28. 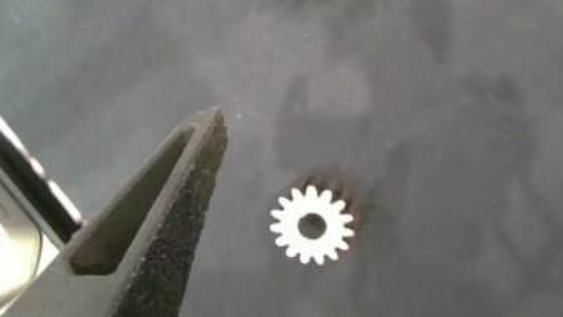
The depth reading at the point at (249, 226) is 28.7 centimeters.
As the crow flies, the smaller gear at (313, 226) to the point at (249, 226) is 4.4 centimeters.
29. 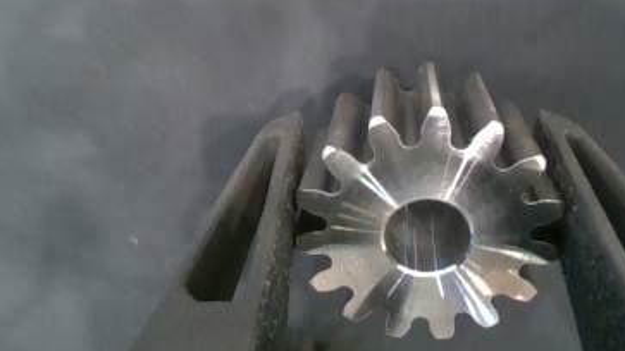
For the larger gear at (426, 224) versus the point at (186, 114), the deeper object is the point at (186, 114).
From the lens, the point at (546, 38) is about 12.7 centimeters away.
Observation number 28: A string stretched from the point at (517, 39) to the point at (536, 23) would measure 1.1 centimeters.
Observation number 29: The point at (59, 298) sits 18.5 centimeters from the camera.
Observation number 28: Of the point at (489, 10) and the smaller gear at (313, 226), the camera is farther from the smaller gear at (313, 226).
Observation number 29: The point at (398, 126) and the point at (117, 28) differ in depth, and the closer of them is the point at (398, 126).
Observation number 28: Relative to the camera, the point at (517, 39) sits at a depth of 22.3 centimeters.
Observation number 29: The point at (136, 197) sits 16.4 centimeters from the camera.
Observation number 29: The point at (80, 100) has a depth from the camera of 15.3 centimeters.
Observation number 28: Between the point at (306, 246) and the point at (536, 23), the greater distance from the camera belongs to the point at (306, 246).
